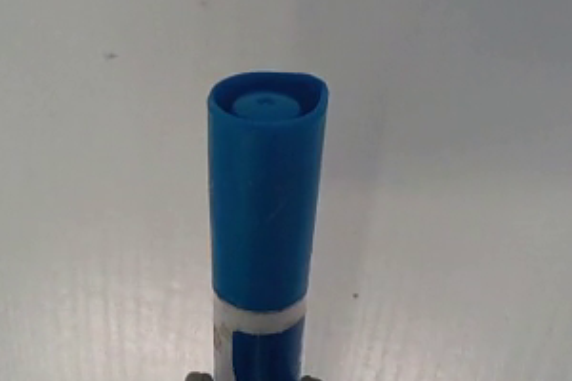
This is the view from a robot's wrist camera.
the blue pen cap at (x=264, y=115) camera range = 4 inches
